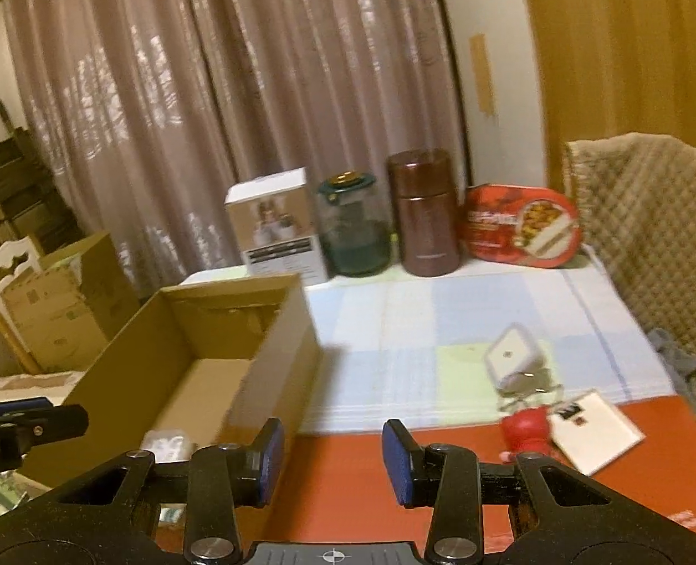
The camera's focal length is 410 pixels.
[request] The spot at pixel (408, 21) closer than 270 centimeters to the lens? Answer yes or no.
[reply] Yes.
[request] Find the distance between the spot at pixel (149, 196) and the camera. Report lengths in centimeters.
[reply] 164.6
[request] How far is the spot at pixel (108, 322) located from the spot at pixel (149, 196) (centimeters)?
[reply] 70.2
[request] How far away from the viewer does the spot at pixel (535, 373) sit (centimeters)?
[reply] 41.0
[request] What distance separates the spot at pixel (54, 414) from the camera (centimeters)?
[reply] 16.0
